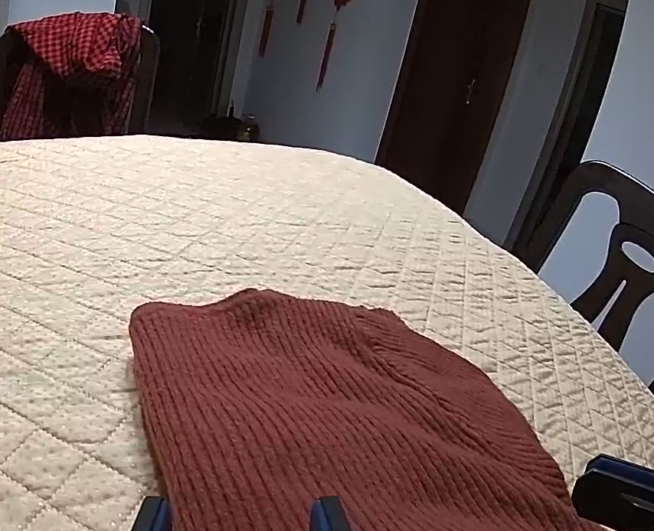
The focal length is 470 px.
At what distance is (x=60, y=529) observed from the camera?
134 millimetres

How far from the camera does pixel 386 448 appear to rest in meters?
0.17

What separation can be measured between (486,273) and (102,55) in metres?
0.85

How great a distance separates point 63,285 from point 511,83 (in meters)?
3.03

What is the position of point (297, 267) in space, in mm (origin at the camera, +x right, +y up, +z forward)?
(-23, -2, 370)

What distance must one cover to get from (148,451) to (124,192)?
31.1cm

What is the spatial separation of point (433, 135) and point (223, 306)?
2.73m

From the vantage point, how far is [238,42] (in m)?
3.21

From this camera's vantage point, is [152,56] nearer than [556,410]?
No

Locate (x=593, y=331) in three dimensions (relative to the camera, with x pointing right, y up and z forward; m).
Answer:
(0.289, -0.051, 0.446)

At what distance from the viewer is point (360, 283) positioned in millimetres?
378

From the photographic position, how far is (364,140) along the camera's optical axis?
8.244 feet

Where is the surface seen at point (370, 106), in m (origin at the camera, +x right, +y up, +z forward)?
(0.254, 0.859, 2.437)

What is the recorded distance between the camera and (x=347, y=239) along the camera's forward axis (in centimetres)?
45.2

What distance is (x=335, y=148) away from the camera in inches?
104.43

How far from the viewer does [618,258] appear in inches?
27.42

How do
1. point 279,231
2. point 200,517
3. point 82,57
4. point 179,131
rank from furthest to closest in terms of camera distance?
point 179,131, point 82,57, point 279,231, point 200,517

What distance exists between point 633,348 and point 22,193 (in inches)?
34.91

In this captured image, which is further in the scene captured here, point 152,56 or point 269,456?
point 152,56

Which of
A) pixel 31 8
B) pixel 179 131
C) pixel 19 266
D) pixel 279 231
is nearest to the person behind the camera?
pixel 19 266

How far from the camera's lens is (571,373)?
35.6cm

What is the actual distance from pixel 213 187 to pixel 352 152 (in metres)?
2.17

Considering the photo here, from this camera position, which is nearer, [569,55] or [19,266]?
[19,266]
